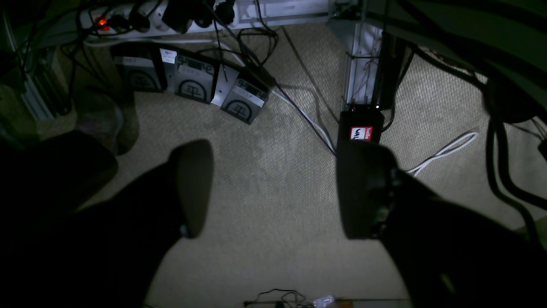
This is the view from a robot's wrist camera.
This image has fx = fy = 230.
### What depth does the camera see the power strip at column 157, row 19 at, in centimetres?
43.6 centimeters.

### What depth does the camera see the spot at pixel column 306, row 173 at, in centimetres?
77.9 centimeters.

### What depth does the camera see the spot at pixel column 355, row 71 at, in centimetres?
53.8 centimeters.

